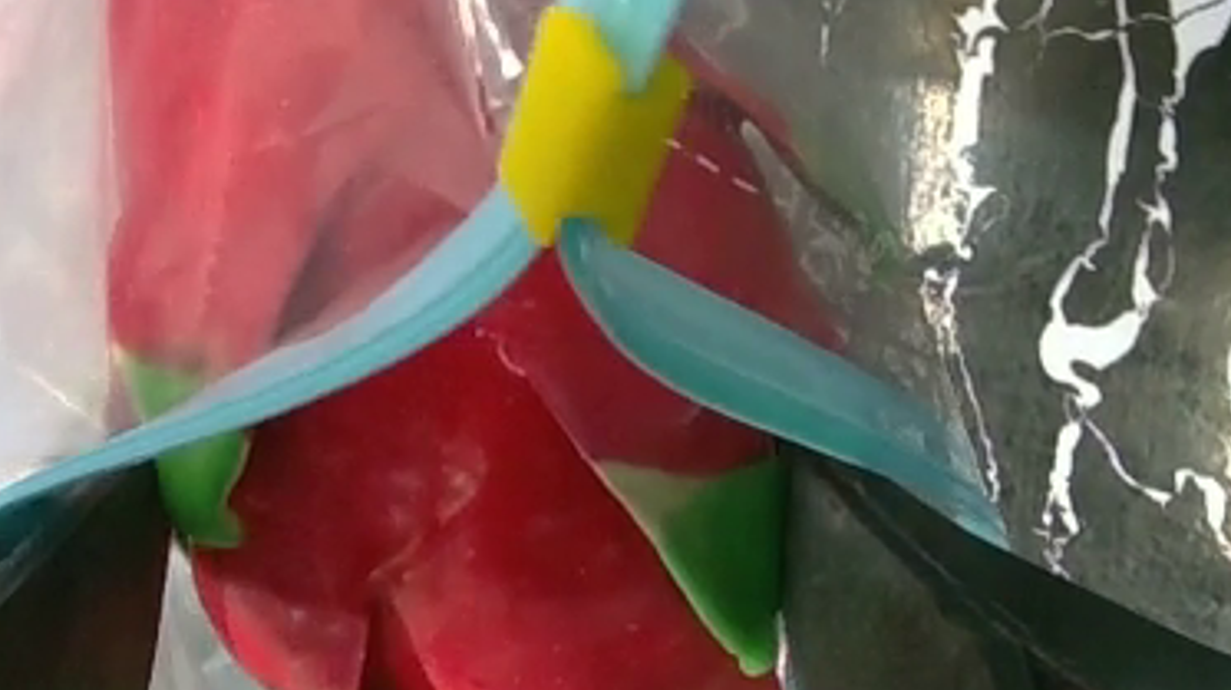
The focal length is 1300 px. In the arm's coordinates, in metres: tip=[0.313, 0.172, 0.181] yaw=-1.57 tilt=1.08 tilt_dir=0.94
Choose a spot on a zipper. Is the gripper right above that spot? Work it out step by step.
Zipper: at (381, 321)
Going straight down, the gripper lands at: (473, 453)
Gap right in the image ≈ 0.017 m (measured parallel to the ground, though from here the point appears left of the landing spot)
Gap up in the image ≈ 0.026 m
Image right, in the arm's axes = (cos(yaw), sin(yaw)) = (cos(-1.57), sin(-1.57)) = (0.001, -1.000)
Image up, in the arm's axes = (-sin(yaw), cos(yaw)) = (1.000, 0.001)
Move = gap right × image right + gap up × image up = 0.017 × (0.001, -1.000) + 0.026 × (1.000, 0.001) = (0.026, -0.017) m
New position = tip + move = (0.313, 0.172) + (0.026, -0.017) = (0.339, 0.155) m
Length of the move = √(0.026² + (-0.017)²) = 0.031 m
Lined up (within 0.02 m)? 0.031 ≥ 0.02, so no
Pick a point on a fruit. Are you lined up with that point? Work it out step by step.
Fruit: at (440, 539)
Going straight down, the gripper lands at: (473, 453)
Gap right in the image ≈ 0.011 m (measured parallel to the ground, though from here the point appears left of the landing spot)
Gap up in the image ≈ -0.002 m
Image right, in the arm's axes = (cos(yaw), sin(yaw)) = (cos(-1.57), sin(-1.57)) = (0.001, -1.000)
Image up, in the arm's axes = (-sin(yaw), cos(yaw)) = (1.000, 0.001)
Move = gap right × image right + gap up × image up = 0.011 × (0.001, -1.000) + (-0.002) × (1.000, 0.001) = (-0.002, -0.011) m
New position = tip + move = (0.313, 0.172) + (-0.002, -0.011) = (0.311, 0.161) m
Length of the move = √((-0.002)² + (-0.011)²) = 0.011 m
Lined up (within 0.02 m)? 0.011 < 0.02, so yes
